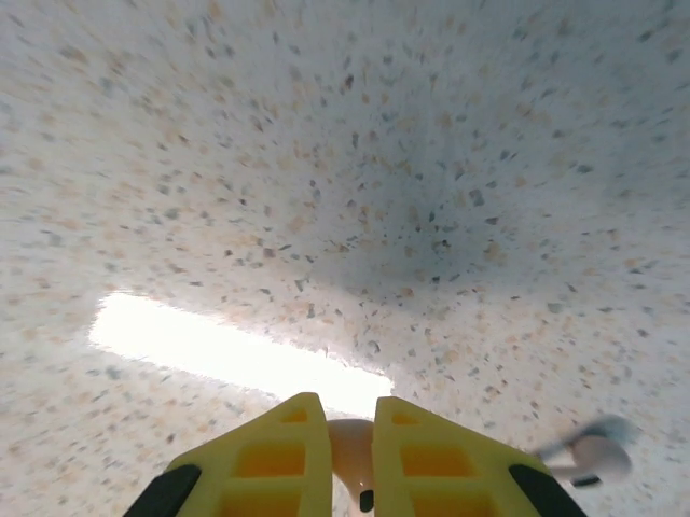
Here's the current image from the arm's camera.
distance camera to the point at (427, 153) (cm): 11.0
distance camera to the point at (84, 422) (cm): 14.1
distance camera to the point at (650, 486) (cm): 13.8
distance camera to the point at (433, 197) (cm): 11.3
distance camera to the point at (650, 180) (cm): 10.9
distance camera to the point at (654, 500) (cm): 13.9
